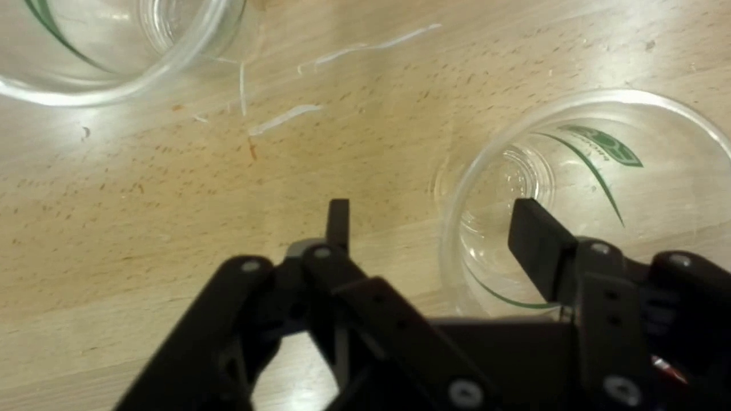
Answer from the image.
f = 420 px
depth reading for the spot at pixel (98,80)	22.1 centimetres.
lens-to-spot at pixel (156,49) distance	21.8 centimetres.
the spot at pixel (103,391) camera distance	26.2 centimetres.
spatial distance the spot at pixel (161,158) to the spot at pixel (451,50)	16.7 centimetres.
